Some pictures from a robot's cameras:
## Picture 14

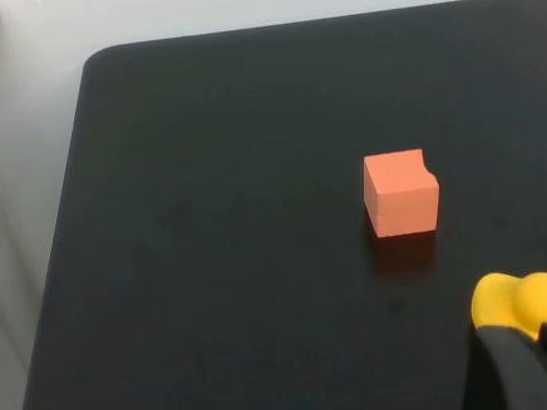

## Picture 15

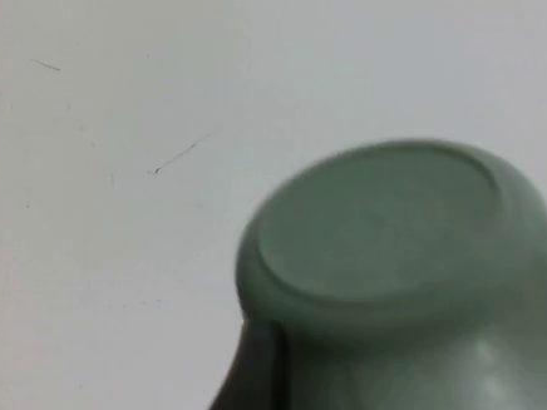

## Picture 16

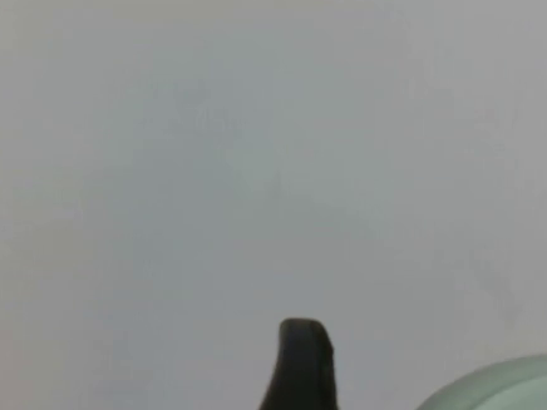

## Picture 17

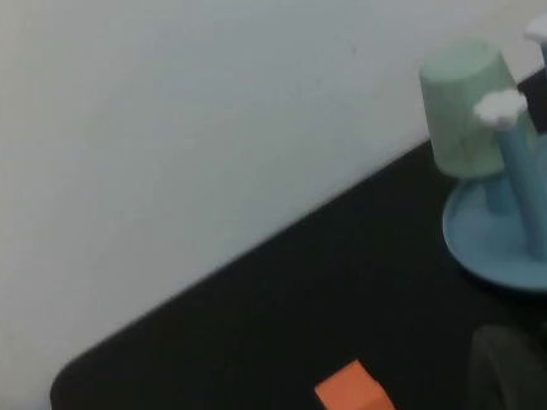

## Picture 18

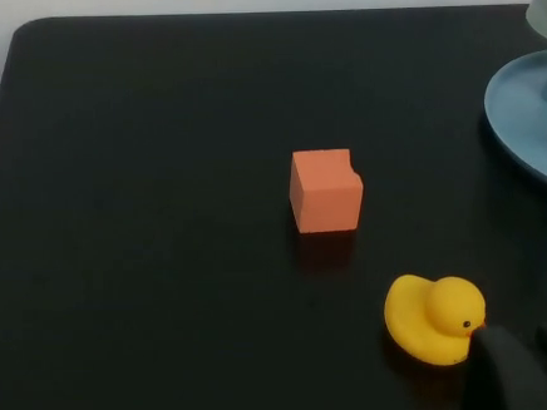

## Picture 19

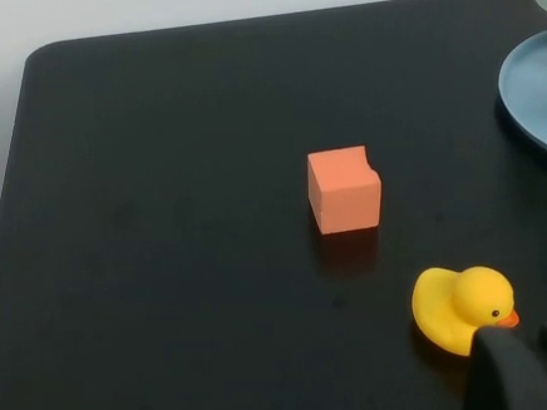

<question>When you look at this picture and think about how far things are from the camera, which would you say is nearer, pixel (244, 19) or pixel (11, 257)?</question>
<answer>Pixel (11, 257).</answer>
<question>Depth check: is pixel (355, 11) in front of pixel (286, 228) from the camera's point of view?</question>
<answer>No.</answer>
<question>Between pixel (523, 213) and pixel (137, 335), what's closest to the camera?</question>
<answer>Pixel (137, 335).</answer>
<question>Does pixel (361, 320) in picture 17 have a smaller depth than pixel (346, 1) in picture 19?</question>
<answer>Yes.</answer>
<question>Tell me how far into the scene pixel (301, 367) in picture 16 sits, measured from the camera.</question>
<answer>Approximately 100 mm.</answer>
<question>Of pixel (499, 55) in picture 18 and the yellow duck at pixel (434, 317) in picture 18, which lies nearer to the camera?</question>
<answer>The yellow duck at pixel (434, 317) in picture 18.</answer>
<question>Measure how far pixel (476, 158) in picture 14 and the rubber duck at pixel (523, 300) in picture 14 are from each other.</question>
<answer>Approximately 169 mm.</answer>
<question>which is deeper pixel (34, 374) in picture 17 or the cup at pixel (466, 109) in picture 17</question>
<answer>Pixel (34, 374) in picture 17.</answer>
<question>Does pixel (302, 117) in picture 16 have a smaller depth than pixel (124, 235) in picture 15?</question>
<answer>Yes.</answer>
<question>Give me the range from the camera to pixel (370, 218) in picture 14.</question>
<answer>Approximately 512 mm.</answer>
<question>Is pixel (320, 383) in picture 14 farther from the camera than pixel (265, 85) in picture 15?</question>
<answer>No.</answer>
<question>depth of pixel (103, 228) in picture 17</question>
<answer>Approximately 742 mm.</answer>
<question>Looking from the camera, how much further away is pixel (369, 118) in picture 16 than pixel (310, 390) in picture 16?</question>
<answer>Approximately 301 mm.</answer>
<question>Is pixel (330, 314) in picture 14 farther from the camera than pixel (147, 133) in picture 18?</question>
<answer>No.</answer>
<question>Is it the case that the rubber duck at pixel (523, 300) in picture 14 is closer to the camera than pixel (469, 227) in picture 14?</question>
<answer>Yes.</answer>
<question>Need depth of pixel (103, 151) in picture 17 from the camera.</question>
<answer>Approximately 704 mm.</answer>
